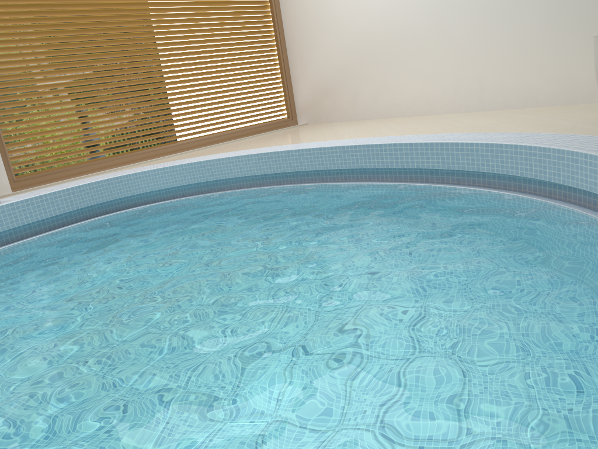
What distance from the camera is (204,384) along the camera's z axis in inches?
67.6

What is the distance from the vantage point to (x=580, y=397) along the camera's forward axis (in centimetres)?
137

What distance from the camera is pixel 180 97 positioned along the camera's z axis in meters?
6.93

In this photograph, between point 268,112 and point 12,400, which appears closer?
point 12,400

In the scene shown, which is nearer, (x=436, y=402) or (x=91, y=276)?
(x=436, y=402)

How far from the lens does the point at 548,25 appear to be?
5.23m

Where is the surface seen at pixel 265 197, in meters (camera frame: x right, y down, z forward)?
(-0.29, -0.23, 4.48)

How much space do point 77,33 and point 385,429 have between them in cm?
607

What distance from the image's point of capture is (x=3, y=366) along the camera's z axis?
2.08m

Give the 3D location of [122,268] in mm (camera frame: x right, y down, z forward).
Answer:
(-1057, 265, 3108)

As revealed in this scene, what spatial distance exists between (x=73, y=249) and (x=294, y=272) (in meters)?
1.97

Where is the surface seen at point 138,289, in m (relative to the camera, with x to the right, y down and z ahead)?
(-0.84, 0.34, 2.72)

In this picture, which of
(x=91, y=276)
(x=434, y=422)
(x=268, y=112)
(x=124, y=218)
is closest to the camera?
(x=434, y=422)

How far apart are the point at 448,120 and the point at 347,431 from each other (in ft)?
15.9

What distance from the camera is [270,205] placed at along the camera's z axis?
4.14m

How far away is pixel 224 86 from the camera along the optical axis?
7.43 meters

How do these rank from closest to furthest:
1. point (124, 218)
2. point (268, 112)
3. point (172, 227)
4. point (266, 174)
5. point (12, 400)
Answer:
1. point (12, 400)
2. point (172, 227)
3. point (124, 218)
4. point (266, 174)
5. point (268, 112)

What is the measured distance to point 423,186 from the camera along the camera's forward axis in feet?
13.0

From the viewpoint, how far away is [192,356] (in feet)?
6.28

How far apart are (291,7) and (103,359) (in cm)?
670

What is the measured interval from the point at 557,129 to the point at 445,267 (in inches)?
89.7

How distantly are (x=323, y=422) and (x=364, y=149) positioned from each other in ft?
10.2

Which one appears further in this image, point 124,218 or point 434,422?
point 124,218
